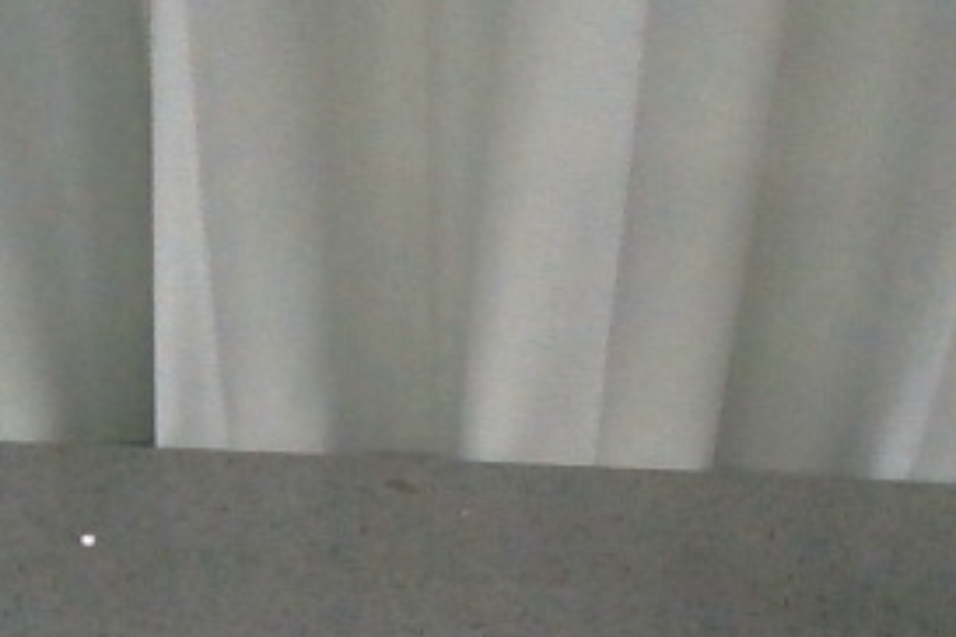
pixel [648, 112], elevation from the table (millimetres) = 177
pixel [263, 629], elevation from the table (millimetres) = 0
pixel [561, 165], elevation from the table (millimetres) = 154
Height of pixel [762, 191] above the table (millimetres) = 143
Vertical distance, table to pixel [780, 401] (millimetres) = 33
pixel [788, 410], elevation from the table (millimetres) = 29
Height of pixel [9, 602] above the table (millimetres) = 0
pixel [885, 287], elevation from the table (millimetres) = 96
